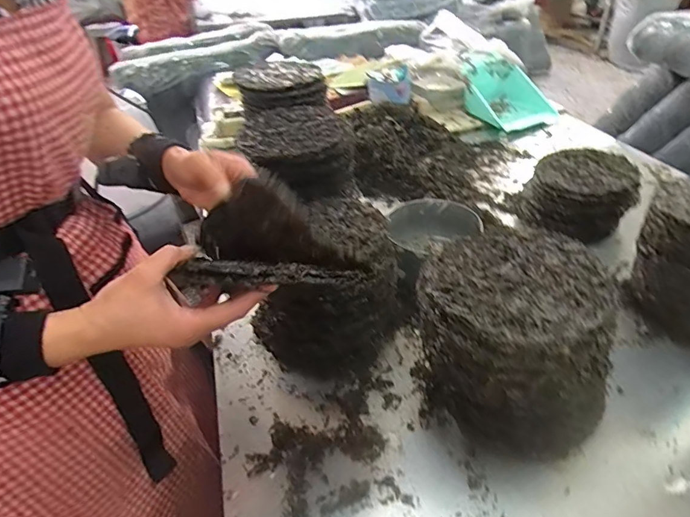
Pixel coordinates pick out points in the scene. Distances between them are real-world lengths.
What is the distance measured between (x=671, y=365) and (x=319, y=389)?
52.0cm

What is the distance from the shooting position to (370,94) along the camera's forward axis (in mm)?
1411

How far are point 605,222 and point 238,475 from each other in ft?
2.542

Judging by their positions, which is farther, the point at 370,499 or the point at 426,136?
the point at 426,136

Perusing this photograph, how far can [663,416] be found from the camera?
0.559 metres

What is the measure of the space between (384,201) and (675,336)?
63.8cm

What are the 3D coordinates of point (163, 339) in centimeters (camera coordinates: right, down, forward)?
(-15.2, 6.8, 39.5)

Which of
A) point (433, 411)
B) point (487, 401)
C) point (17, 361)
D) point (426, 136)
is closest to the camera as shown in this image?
point (17, 361)

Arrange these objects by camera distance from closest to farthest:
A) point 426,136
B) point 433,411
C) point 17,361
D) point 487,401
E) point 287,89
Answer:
point 17,361 < point 487,401 < point 433,411 < point 287,89 < point 426,136

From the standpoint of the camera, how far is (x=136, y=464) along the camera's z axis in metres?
0.570

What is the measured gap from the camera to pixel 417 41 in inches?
77.75

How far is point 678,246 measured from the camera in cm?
58.9

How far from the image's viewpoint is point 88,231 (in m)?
0.524

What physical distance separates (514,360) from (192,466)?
1.581 ft

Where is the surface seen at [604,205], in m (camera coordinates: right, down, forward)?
(0.495, -0.102, 0.806)

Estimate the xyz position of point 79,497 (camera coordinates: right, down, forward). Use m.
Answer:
(-0.293, 0.266, 0.530)

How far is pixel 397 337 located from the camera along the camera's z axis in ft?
2.346

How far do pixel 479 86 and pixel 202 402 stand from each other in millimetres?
1219

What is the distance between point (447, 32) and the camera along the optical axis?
181.5cm

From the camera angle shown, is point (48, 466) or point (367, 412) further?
point (367, 412)

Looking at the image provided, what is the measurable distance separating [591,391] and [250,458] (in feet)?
1.389

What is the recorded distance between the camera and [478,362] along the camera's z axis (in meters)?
0.460

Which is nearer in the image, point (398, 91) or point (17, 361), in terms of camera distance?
point (17, 361)
